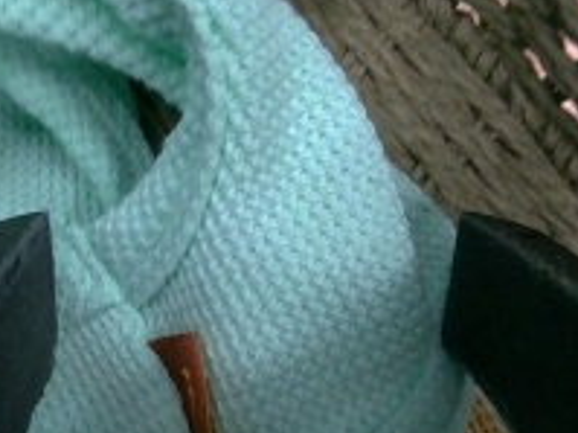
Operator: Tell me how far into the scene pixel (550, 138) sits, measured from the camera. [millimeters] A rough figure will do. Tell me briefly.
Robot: The range from the camera to pixel (550, 138) is 131 mm.
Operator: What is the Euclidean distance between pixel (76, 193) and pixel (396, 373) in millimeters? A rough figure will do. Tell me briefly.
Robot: Taking depth into account, pixel (76, 193) and pixel (396, 373) are 56 mm apart.
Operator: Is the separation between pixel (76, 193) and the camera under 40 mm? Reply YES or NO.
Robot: NO
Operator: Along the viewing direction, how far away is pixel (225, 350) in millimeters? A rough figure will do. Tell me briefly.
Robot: The distance between the lens and pixel (225, 350) is 90 mm.
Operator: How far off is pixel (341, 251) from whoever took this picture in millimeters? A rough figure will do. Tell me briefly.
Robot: Looking through the camera, pixel (341, 251) is about 91 mm away.
